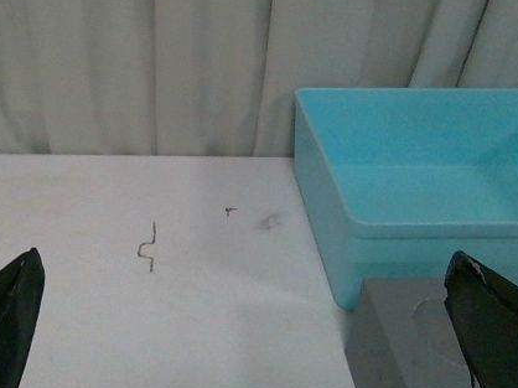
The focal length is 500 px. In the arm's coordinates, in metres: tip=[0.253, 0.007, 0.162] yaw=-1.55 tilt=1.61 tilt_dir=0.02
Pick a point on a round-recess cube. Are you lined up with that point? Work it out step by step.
Round-recess cube: at (407, 356)
Where the gripper would land if it went straight down: below the picture
Gap right in the picture ≈ 0.121 m
Gap up in the picture ≈ 0.117 m
Picture right, in the arm's axes = (cos(yaw), sin(yaw)) = (cos(-1.55), sin(-1.55)) = (0.021, -1.000)
Picture up, in the arm's axes = (-sin(yaw), cos(yaw)) = (1.000, 0.021)
Move = gap right × picture right + gap up × picture up = 0.121 × (0.021, -1.000) + 0.117 × (1.000, 0.021) = (0.120, -0.119) m
Target = tip + move = (0.253, 0.007) + (0.120, -0.119) = (0.373, -0.112) m
Distance to move = √(0.120² + (-0.119)²) = 0.169 m
Lined up (within 0.02 m)? 0.169 ≥ 0.02, so no
